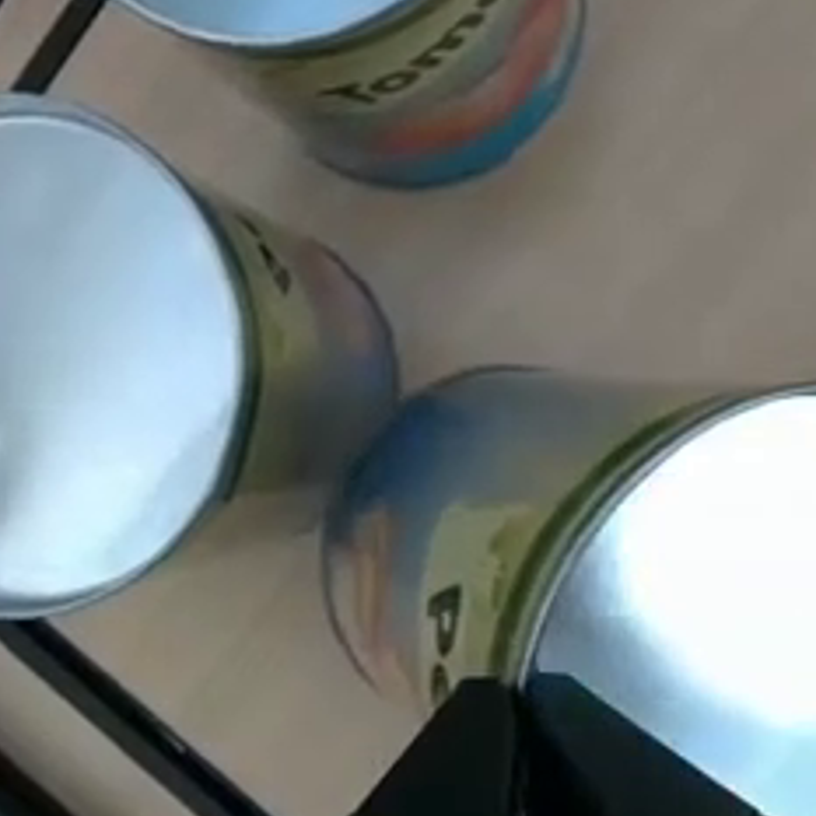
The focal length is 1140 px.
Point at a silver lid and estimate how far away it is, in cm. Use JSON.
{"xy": [5, 323], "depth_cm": 15.4}
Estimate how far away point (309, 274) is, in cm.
19.2
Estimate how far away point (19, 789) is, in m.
0.310
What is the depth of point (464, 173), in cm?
22.7
